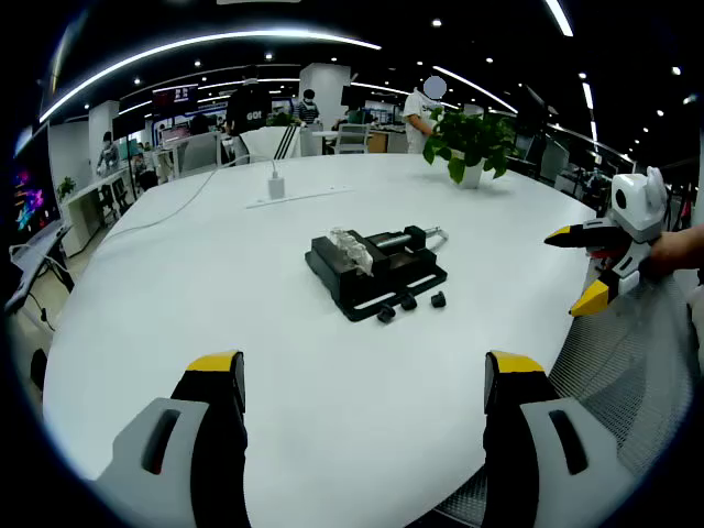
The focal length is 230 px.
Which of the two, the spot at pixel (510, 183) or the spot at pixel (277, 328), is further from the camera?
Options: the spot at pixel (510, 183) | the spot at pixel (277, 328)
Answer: the spot at pixel (510, 183)
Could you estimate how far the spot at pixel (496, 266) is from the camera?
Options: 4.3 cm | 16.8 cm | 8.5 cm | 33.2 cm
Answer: 33.2 cm
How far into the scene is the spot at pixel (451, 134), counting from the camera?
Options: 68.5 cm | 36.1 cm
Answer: 68.5 cm
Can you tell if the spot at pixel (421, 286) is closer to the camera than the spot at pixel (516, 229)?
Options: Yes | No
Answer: Yes
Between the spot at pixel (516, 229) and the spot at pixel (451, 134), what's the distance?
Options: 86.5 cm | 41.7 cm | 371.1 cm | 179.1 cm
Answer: 41.7 cm
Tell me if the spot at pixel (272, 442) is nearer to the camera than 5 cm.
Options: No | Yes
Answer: No
